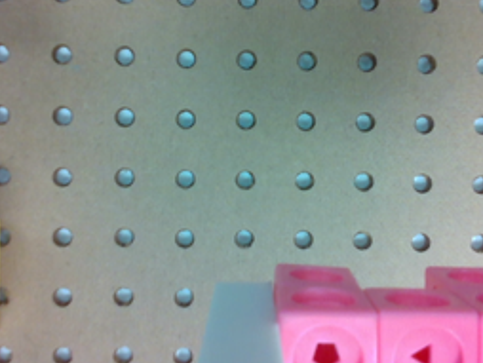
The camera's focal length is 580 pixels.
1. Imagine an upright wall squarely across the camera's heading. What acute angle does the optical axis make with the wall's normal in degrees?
Around 84 degrees
